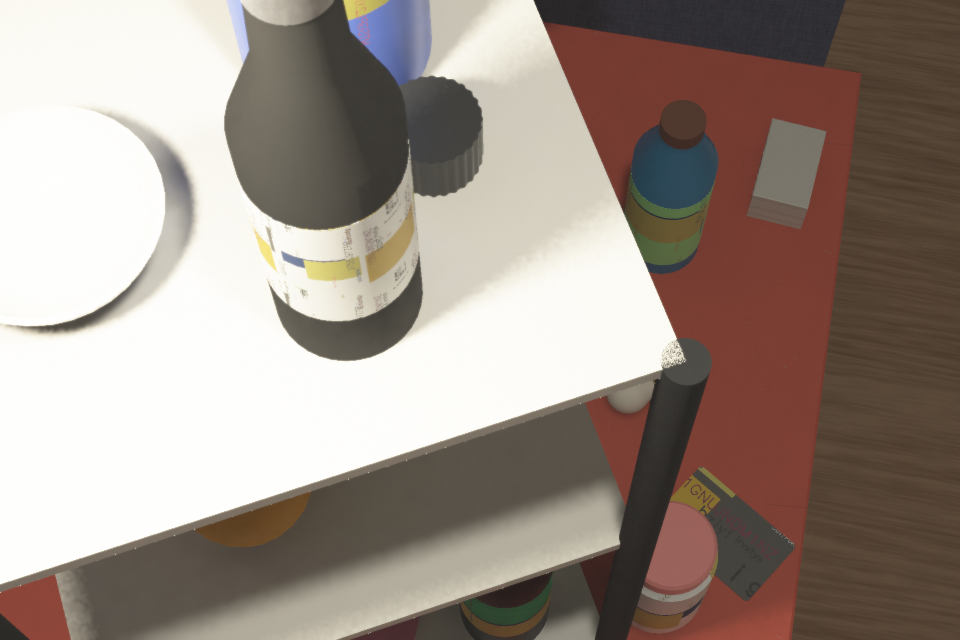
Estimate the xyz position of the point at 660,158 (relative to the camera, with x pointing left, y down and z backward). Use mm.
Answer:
(-120, -107, -1108)

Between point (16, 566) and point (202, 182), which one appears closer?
point (16, 566)

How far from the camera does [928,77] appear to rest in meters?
2.26

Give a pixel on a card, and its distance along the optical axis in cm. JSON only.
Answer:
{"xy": [736, 534], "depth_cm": 115.1}

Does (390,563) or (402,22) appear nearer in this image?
(402,22)

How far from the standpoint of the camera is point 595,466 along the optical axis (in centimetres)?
90.4

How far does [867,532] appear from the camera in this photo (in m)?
2.01

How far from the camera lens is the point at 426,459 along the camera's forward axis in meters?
0.91

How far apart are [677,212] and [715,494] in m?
0.20

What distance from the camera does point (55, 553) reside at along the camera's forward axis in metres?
0.63

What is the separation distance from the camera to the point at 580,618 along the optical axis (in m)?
1.12

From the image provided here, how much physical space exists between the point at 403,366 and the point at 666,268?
58.9cm

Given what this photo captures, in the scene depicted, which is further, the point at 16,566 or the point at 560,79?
the point at 560,79

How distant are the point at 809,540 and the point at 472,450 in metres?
1.18

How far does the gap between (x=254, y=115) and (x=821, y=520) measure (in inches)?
62.96

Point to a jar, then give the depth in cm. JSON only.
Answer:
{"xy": [677, 571], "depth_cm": 102.8}

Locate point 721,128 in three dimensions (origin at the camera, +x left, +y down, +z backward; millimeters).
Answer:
(-186, -147, -1282)

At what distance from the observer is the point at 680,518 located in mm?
1041

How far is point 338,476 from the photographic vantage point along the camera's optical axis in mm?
646
